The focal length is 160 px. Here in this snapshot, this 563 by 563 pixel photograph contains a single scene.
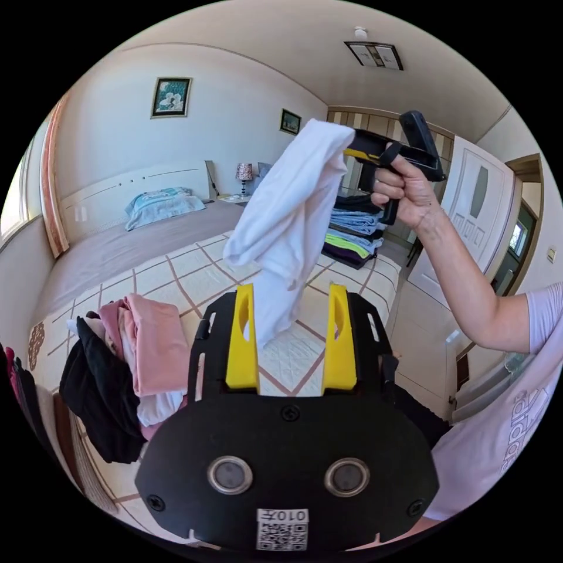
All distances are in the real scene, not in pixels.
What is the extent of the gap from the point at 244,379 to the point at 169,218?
1567 millimetres

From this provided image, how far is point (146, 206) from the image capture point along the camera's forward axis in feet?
3.360

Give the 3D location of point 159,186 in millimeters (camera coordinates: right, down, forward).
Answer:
(-1315, -1057, 1244)

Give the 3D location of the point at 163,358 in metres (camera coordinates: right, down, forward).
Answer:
(-0.223, 0.133, 0.242)

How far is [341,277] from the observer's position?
26.34 inches

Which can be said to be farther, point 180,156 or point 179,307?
point 180,156

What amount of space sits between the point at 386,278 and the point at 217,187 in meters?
2.157

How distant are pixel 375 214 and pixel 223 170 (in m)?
2.039

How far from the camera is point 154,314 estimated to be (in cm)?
31.4

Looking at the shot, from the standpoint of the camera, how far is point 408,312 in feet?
4.603

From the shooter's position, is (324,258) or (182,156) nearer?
(324,258)

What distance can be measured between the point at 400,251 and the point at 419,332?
2115 millimetres

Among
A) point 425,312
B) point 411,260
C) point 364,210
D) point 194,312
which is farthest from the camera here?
point 411,260

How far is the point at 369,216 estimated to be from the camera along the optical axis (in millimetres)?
618

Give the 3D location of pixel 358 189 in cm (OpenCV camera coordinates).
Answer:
(162.9, -211.3, 300.2)

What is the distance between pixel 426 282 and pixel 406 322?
87.3 cm

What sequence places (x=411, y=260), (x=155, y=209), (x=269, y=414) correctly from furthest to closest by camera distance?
(x=411, y=260) > (x=155, y=209) > (x=269, y=414)

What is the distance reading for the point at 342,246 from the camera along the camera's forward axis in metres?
0.750

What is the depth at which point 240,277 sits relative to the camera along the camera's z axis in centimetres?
59.9

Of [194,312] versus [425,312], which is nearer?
[194,312]

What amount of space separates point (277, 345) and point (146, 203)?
1.613m

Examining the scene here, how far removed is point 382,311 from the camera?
545mm

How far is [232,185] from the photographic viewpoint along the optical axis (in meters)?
1.965
